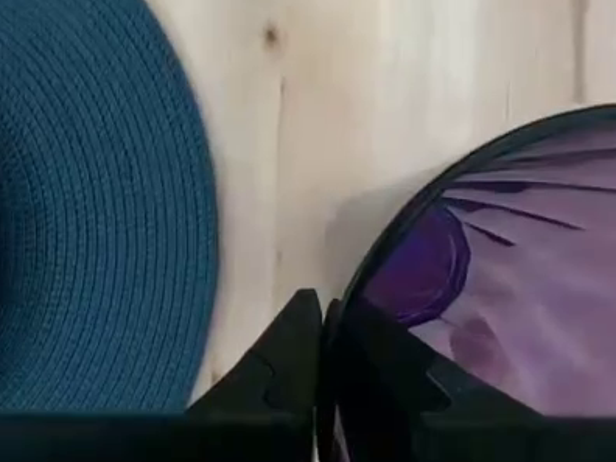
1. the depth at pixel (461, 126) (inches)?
Seen from the camera, pixel (461, 126) lies at a depth of 9.0 in.
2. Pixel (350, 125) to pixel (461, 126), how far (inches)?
The distance separating pixel (350, 125) and pixel (461, 126) is roughly 1.9 in.
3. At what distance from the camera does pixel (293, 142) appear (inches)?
The camera sees pixel (293, 142) at a depth of 9.1 in.
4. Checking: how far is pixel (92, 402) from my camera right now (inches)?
The estimated depth of pixel (92, 402) from the camera is 9.2 in.
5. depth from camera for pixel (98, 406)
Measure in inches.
Measured from the camera, pixel (98, 406) is 9.2 in away.
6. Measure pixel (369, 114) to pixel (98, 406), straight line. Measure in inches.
The distance separating pixel (369, 114) and pixel (98, 406) is roughly 7.4 in.
